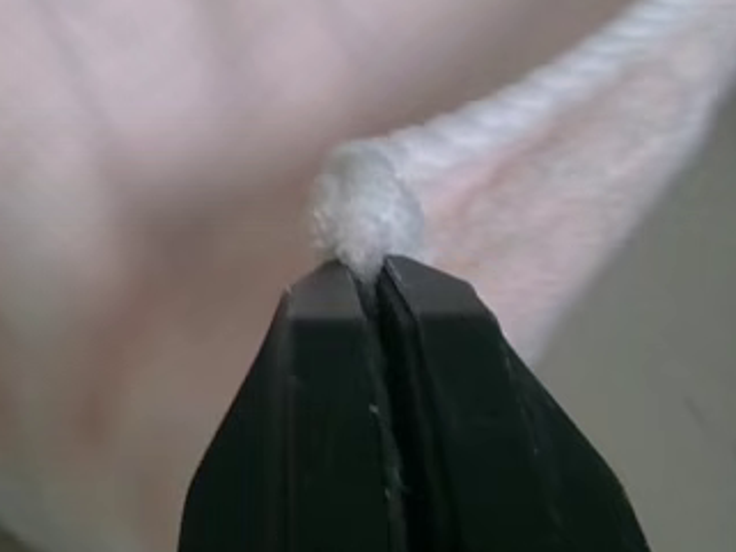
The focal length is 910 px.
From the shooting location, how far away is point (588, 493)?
6.7cm

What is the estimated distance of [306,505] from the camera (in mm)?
62

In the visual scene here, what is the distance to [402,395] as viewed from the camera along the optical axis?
0.07 metres

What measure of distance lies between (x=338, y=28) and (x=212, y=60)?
35 mm

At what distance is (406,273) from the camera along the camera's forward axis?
3.42 inches

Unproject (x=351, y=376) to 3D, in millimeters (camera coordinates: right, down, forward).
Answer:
(-1, 8, 71)

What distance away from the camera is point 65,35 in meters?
0.18

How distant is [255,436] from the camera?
6.8 cm

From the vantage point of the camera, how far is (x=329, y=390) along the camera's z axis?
0.07 m

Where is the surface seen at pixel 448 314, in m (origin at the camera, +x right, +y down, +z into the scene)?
(0.007, 0.003, 0.078)

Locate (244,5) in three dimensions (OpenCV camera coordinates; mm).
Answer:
(-29, -63, 206)

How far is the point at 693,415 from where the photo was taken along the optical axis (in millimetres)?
245

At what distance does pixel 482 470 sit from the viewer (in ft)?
0.21
